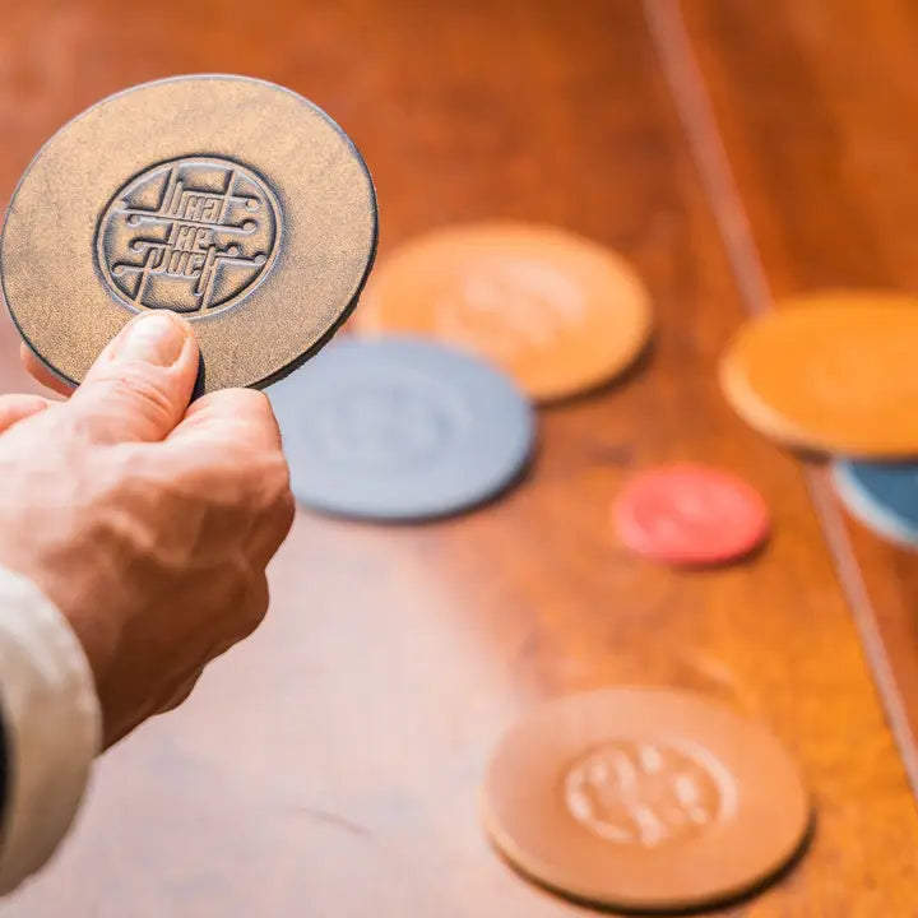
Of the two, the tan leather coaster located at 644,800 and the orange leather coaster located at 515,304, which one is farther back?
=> The orange leather coaster.
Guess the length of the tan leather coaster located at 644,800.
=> 3.4 inches.
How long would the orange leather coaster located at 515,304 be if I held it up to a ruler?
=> 3.8 inches.
